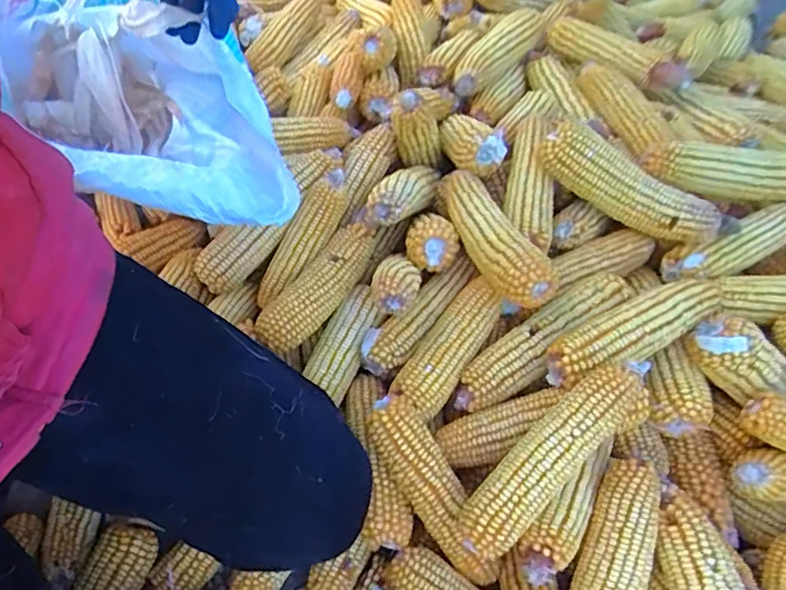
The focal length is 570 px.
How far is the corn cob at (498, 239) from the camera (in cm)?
61.8
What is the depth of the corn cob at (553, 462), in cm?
49.3
